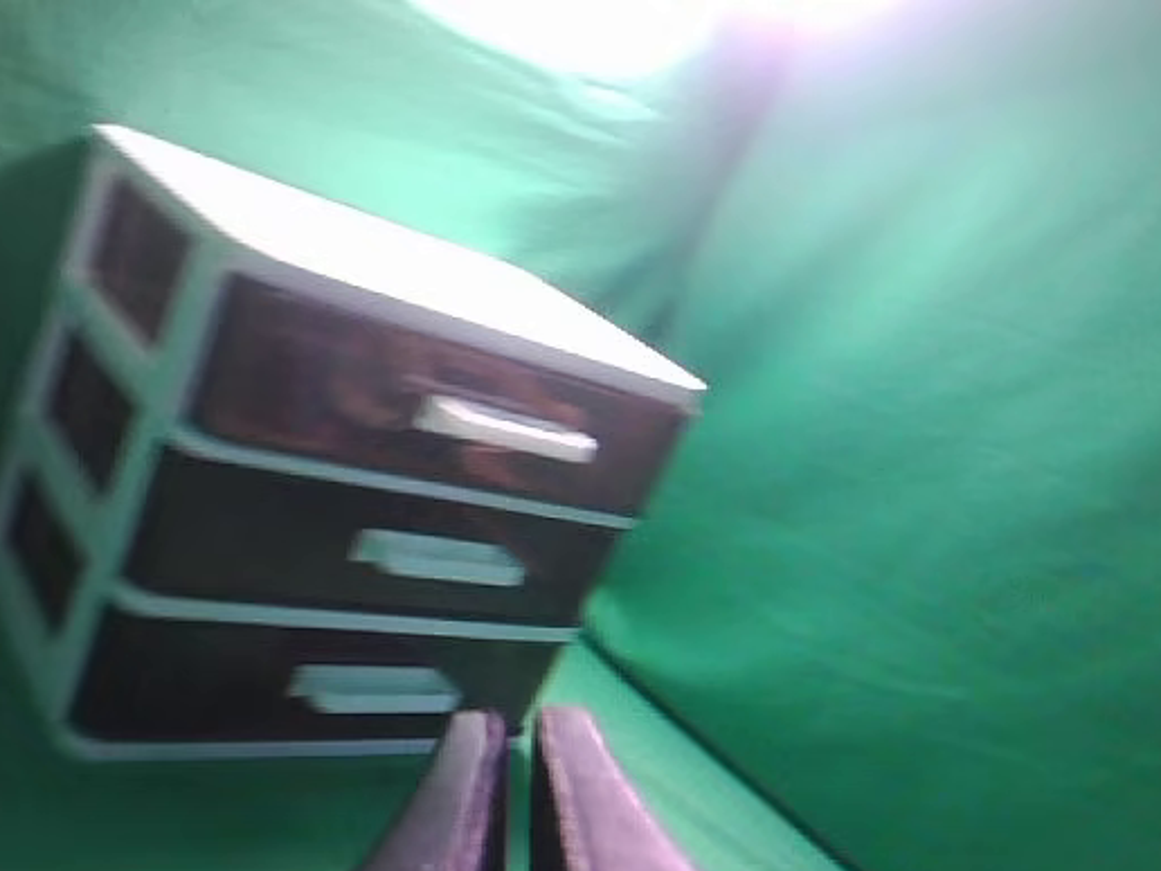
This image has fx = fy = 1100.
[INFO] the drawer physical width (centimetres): 7.8
